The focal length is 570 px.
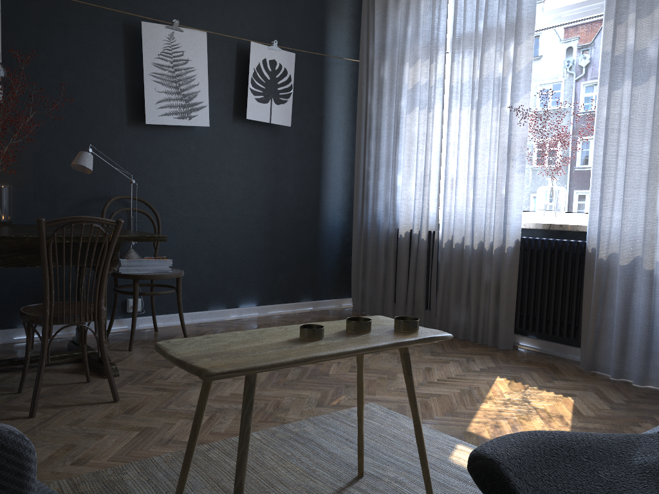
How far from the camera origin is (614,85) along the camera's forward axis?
122 inches

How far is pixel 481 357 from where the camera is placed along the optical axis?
350 centimetres

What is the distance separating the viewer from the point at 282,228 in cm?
467

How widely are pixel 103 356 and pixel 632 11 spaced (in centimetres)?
320

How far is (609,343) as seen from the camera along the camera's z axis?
10.5 ft

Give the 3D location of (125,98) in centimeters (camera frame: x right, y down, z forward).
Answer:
(-136, -105, 380)

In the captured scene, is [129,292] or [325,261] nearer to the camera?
[129,292]

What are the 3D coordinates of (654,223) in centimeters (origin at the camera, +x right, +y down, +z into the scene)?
(169, -17, 296)

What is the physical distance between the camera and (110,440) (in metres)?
2.10

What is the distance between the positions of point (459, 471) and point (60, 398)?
1.74m

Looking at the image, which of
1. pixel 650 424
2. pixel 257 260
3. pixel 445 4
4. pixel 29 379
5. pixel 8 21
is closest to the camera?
pixel 650 424

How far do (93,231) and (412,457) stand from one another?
192cm

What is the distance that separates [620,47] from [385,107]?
74.6 inches

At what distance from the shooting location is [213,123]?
4210mm

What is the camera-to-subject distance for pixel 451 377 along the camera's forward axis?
306cm

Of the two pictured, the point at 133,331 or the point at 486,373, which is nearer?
the point at 486,373

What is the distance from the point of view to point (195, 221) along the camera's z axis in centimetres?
419

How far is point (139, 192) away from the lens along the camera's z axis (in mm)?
3910

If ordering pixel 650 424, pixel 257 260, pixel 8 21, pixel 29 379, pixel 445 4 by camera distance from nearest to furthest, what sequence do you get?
pixel 650 424 → pixel 29 379 → pixel 8 21 → pixel 445 4 → pixel 257 260

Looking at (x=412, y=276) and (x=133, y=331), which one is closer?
(x=133, y=331)

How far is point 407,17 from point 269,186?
1678 mm

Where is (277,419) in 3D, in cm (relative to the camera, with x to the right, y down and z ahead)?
(-22, 68, 238)

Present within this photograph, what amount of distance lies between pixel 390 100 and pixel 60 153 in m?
2.43
